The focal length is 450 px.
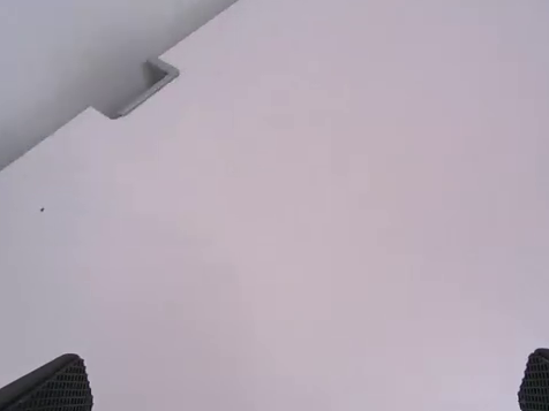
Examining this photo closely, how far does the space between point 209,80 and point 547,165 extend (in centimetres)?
24.5

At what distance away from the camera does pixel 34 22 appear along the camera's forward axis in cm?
31.3

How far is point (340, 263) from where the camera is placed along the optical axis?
9.72 inches

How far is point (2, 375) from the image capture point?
0.755 feet

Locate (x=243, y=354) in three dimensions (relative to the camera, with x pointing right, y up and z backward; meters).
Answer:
(-0.015, -0.074, -0.223)

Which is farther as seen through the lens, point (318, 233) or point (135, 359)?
point (318, 233)

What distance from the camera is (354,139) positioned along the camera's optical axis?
0.982 ft

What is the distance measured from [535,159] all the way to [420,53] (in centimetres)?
12.5

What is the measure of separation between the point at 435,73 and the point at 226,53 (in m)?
0.164

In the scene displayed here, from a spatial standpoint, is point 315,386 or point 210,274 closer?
point 315,386

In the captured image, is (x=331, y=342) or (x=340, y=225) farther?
(x=340, y=225)

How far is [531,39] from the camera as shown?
1.122ft

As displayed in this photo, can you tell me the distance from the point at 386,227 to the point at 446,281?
0.148 feet

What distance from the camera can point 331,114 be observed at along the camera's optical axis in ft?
1.033

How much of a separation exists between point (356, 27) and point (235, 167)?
173mm

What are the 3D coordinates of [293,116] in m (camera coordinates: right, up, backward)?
(0.014, 0.062, -0.318)

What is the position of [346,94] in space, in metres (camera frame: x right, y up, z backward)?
(0.053, 0.080, -0.325)

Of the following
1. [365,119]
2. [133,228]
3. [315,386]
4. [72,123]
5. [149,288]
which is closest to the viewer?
[315,386]

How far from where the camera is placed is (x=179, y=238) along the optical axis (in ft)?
0.877

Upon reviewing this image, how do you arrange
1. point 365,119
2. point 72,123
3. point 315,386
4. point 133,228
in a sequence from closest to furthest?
point 315,386 → point 133,228 → point 365,119 → point 72,123

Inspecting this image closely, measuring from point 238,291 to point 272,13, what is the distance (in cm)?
26.3

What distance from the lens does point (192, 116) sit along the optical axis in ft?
1.077

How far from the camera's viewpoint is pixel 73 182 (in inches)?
11.92
